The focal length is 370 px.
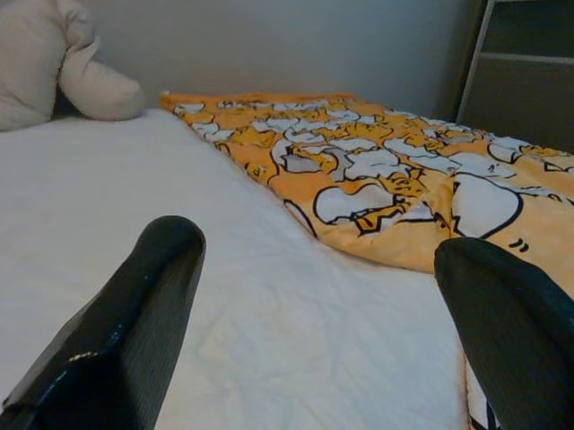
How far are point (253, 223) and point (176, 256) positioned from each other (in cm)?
43.9

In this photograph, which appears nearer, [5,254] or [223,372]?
[223,372]

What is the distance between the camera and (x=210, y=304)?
371mm

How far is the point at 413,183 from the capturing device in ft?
2.135

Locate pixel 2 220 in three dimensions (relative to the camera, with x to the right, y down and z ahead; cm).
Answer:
(-39.2, 0.7, 49.3)

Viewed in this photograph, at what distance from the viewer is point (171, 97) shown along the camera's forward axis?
1.129m

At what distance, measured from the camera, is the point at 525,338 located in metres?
0.067

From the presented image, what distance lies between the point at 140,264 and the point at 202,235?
0.025 meters

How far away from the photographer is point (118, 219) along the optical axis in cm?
51.4

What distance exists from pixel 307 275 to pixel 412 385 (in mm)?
161

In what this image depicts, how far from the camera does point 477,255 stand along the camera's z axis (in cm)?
8.7

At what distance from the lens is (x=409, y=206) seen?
0.509 metres

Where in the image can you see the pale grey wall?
(315, 46)

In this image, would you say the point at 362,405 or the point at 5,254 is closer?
the point at 362,405

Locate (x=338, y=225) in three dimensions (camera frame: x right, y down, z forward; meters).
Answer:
(0.067, 0.013, 0.499)

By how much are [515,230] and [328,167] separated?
1.161ft

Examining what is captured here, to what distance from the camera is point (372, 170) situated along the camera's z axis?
68.1cm

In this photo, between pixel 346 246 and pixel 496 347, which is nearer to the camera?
pixel 496 347
